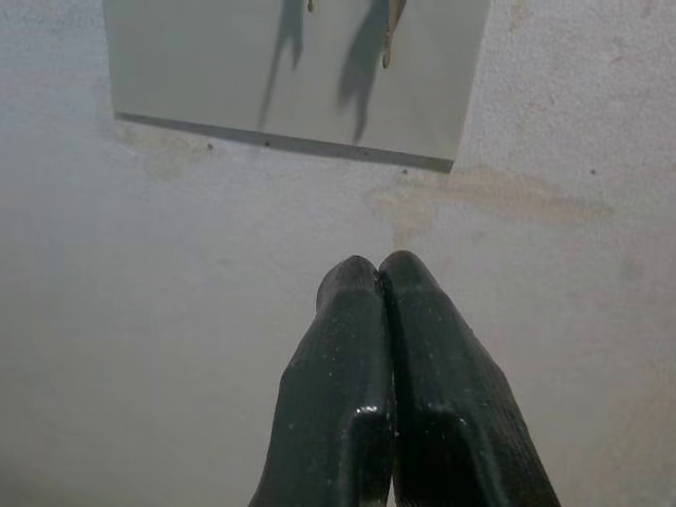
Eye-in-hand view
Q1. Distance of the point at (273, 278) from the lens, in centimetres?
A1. Approx. 38.6 centimetres

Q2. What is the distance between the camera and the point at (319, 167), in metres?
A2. Approx. 0.337 metres

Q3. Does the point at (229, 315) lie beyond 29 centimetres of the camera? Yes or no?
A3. Yes

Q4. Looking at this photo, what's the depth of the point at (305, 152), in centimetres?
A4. Approx. 33.5 centimetres

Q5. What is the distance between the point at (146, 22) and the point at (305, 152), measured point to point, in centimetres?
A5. Approx. 15.6 centimetres

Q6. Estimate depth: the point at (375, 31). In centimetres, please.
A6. Approx. 28.8 centimetres

